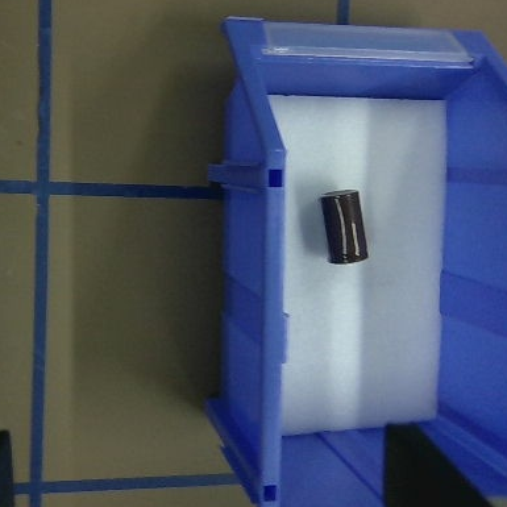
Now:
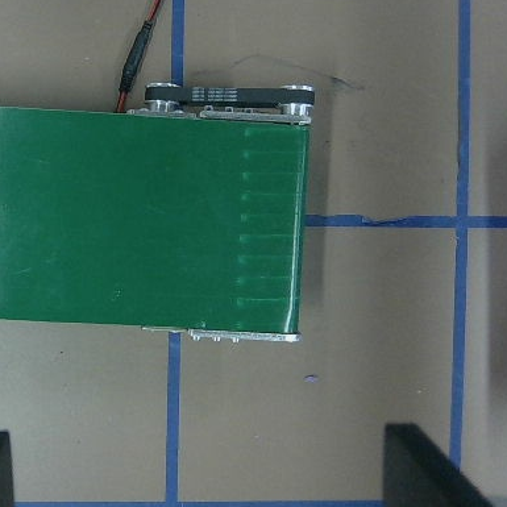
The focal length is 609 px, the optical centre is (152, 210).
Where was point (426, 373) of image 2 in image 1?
[3, 350]
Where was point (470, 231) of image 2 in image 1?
[52, 197]
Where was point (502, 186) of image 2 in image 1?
[88, 149]
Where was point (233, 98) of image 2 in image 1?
out of view
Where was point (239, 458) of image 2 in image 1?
out of view
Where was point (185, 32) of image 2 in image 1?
out of view
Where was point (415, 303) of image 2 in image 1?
out of view
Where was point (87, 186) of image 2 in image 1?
out of view
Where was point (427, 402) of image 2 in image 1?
[4, 381]
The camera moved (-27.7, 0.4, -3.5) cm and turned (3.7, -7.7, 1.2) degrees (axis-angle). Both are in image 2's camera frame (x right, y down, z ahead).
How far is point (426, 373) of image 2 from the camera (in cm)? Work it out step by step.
In image 1: (3, 350)
Lens distortion: small
Without the rotation = (3, 350) rotated by (-3.7, 7.7, -1.2) degrees = (89, 391)
Parallax in x = 89 - 426 = -337 px
Pixels from centre = 89 - 152 = -63 px
Depth = (focal length * move right - pixels from centre * move ahead) / parallax = (609 * (-27.7) - (-63) * (-3.5)) / (-337) = (-16869.3 - 220.5) / (-337) = -17089.8 / (-337) = 50.7 cm
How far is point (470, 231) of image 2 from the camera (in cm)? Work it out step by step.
In image 1: (52, 197)
Lens distortion: small
Without the rotation = (52, 197) rotated by (-3.7, 7.7, -1.2) degrees = (135, 238)
Parallax in x = 135 - 470 = -335 px
Pixels from centre = 135 - 152 = -17 px
Depth = (focal length * move right - pixels from centre * move ahead) / parallax = (609 * (-27.7) - (-17) * (-3.5)) / (-335) = (-16869.3 - 59.5) / (-335) = -16928.8 / (-335) = 50.5 cm
